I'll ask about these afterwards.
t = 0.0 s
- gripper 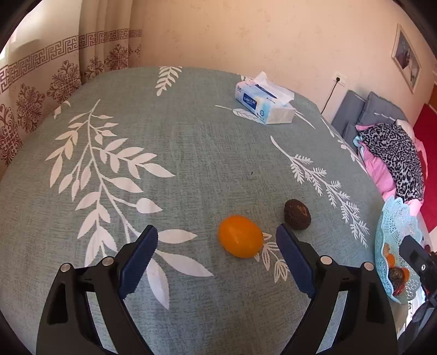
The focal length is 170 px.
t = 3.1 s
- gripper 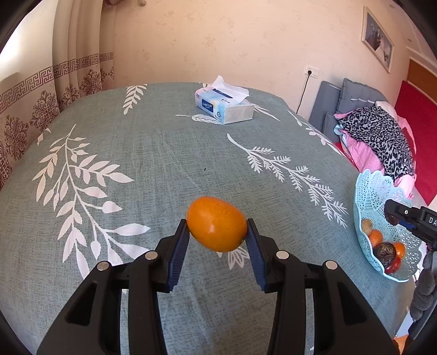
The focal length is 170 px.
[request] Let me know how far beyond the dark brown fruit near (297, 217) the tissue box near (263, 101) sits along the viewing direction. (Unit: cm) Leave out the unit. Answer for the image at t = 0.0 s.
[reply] 13.2
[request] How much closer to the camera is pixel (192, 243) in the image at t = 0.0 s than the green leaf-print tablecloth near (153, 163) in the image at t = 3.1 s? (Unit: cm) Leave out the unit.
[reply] 8.6
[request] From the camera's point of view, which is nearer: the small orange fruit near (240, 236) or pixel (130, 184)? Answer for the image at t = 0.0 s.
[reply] small orange fruit near (240, 236)
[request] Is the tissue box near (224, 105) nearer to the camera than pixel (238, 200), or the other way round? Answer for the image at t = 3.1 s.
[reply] pixel (238, 200)
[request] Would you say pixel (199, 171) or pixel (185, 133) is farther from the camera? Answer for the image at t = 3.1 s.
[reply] pixel (185, 133)
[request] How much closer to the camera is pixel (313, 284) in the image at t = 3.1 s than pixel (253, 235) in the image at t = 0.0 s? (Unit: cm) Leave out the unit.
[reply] 8.1
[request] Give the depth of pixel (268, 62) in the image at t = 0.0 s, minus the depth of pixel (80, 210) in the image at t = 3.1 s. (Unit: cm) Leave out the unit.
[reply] 74.7
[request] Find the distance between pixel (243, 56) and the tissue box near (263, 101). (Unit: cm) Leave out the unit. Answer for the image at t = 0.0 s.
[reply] 86.8
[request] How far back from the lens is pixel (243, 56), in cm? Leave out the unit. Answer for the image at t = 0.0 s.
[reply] 87.9
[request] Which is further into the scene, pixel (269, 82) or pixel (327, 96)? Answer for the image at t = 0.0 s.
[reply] pixel (327, 96)
